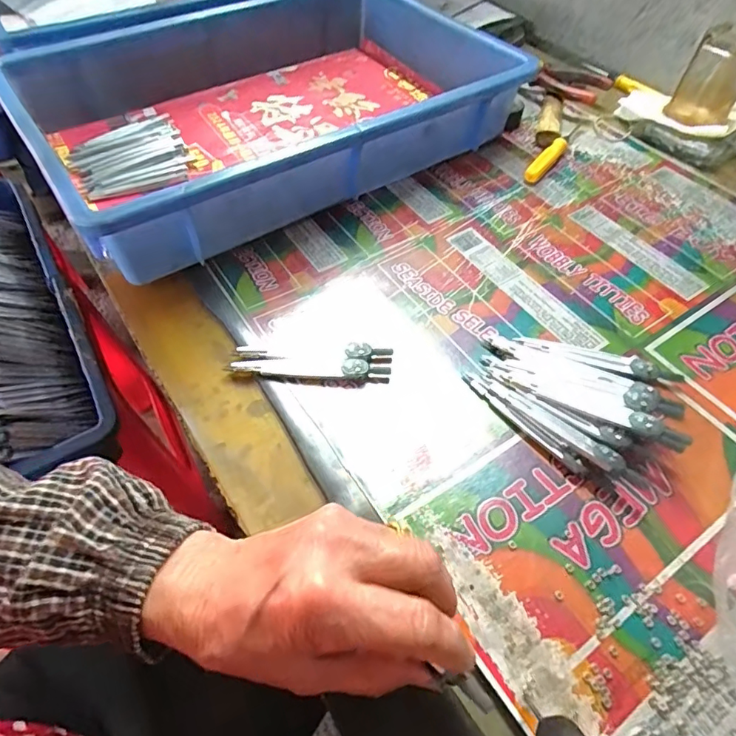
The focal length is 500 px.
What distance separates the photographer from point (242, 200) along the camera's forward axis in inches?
14.51

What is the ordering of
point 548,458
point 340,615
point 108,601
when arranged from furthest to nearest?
point 548,458, point 108,601, point 340,615

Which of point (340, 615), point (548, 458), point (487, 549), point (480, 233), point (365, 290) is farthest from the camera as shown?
point (480, 233)

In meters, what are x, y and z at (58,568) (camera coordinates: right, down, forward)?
(-0.133, 0.086, 0.214)

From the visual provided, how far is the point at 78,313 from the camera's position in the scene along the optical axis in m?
0.504

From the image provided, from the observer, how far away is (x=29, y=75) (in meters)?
0.480

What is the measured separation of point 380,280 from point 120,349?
0.645 m

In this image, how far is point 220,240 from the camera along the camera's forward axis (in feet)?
1.308

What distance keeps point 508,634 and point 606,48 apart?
65.6 centimetres

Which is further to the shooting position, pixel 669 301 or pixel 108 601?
pixel 669 301

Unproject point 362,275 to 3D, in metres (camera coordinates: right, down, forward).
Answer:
(-0.005, -0.075, 0.402)

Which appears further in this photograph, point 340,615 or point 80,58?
point 80,58

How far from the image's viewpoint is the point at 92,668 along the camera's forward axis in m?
0.406

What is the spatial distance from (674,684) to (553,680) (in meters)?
0.059

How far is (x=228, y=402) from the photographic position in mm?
332

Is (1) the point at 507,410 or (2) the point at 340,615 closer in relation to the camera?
(2) the point at 340,615

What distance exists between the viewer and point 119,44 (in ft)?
1.581

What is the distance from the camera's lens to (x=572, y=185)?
0.485 m

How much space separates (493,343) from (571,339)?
0.194ft

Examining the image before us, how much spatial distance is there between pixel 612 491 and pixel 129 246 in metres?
0.371

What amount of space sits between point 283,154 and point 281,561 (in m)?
0.287

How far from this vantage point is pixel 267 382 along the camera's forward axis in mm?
340

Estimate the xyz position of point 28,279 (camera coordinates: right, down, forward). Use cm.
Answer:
(-38.7, -10.2, 55.7)
